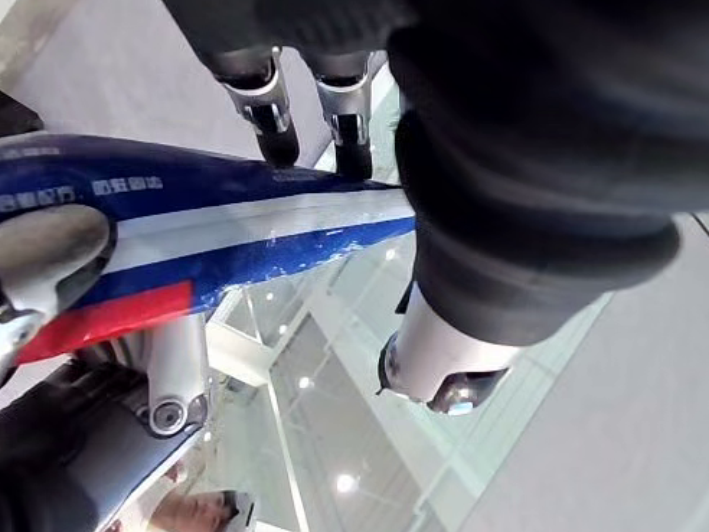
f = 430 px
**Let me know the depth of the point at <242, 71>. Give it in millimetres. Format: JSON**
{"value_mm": 113}

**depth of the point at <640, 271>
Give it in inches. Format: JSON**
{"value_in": 3.0}

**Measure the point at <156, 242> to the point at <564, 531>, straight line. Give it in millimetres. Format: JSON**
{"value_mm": 1078}

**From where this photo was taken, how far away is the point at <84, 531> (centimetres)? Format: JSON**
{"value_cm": 11.6}

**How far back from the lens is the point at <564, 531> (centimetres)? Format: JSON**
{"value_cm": 89.0}

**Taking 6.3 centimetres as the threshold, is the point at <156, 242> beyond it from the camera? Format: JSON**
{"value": true}

